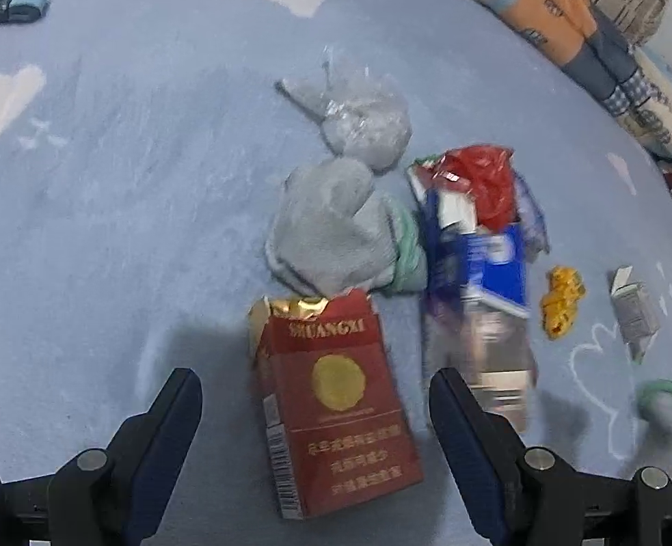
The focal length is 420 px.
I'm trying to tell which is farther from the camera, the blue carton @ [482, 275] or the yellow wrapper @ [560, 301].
the yellow wrapper

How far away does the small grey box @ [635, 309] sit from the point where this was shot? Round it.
31cm

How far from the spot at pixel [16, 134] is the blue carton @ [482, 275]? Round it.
24cm

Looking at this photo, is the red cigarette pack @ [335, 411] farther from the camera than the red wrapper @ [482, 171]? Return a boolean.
false

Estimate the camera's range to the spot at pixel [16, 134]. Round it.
16cm

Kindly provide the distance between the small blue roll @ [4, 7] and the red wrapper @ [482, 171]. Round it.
33cm

